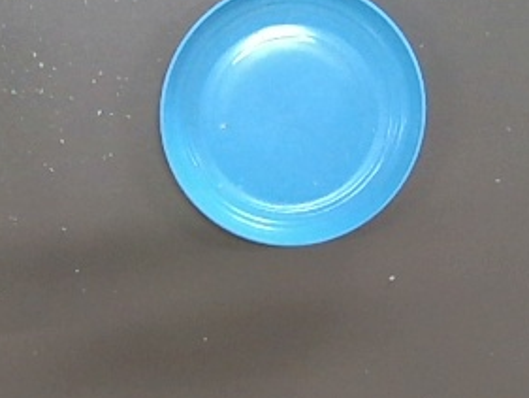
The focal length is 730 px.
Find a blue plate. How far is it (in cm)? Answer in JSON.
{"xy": [294, 95], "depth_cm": 55.4}
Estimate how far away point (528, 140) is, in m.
0.57
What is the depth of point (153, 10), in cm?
54.8
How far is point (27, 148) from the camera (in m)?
0.57
